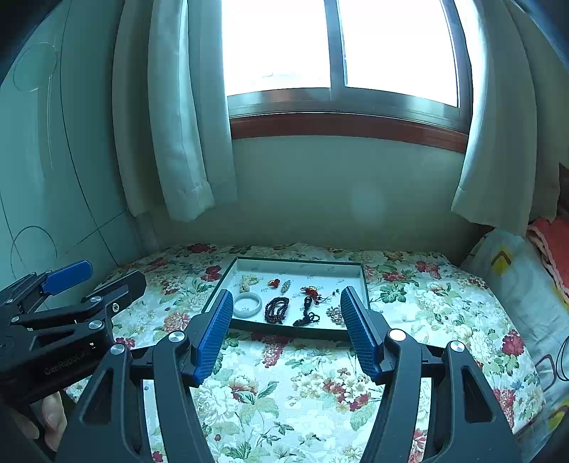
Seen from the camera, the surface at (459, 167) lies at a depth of 55.5 cm.
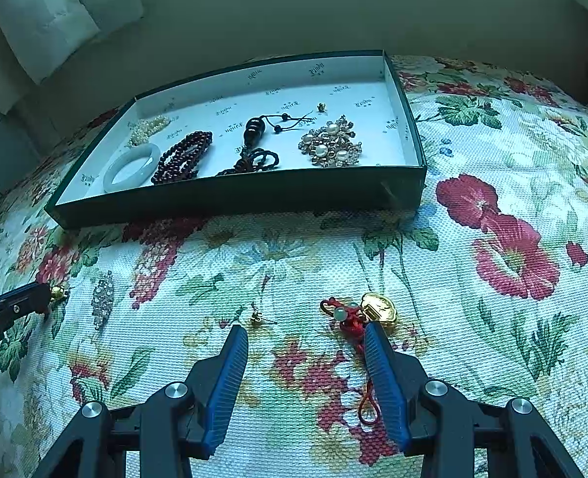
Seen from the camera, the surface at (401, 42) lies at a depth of 43.2 cm.
